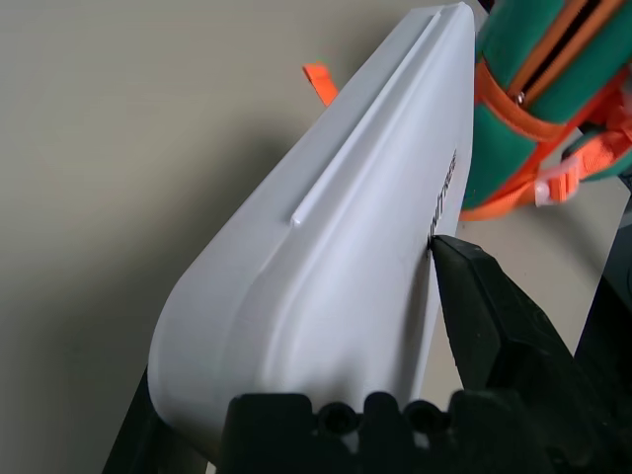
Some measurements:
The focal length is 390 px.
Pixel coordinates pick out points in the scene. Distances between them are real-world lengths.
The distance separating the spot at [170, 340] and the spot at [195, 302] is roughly 0.8 centimeters.
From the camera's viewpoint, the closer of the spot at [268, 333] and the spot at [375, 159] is the spot at [268, 333].
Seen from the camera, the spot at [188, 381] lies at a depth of 6.6 centimeters.
